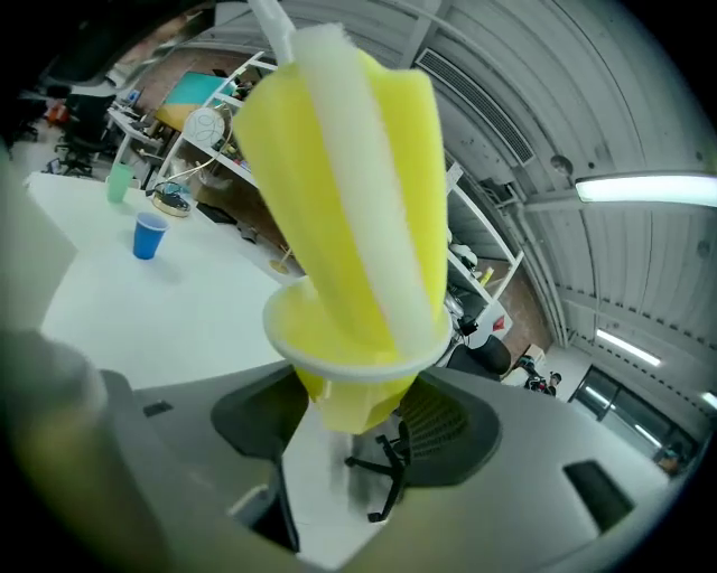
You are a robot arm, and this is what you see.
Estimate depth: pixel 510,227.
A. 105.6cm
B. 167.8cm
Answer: B. 167.8cm
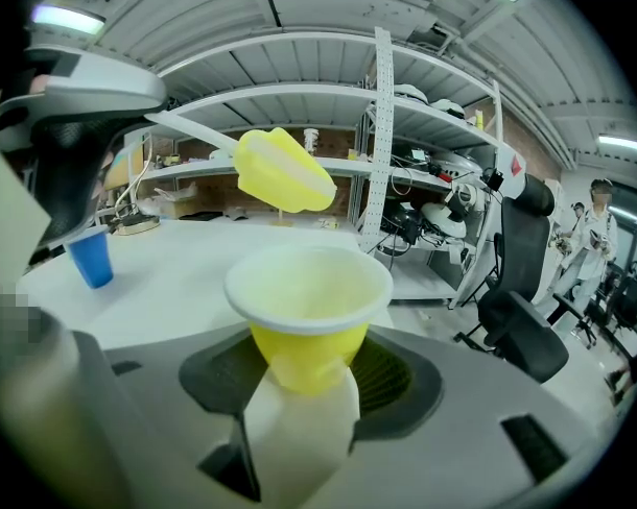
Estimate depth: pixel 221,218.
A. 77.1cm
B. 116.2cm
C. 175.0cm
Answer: B. 116.2cm
